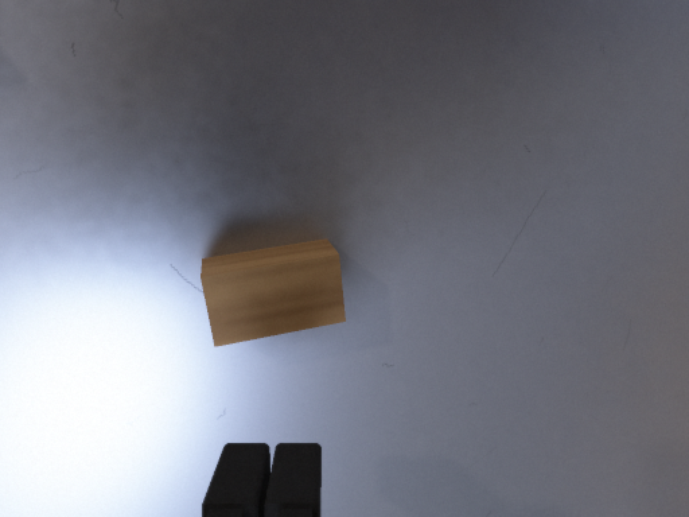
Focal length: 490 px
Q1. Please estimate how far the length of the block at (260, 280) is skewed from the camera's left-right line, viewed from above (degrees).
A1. 5 deg

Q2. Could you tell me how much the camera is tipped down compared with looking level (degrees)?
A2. 67 deg

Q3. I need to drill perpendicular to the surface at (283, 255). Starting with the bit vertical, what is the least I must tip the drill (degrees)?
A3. 90 deg

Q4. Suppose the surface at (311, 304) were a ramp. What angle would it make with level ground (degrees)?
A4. 0 deg

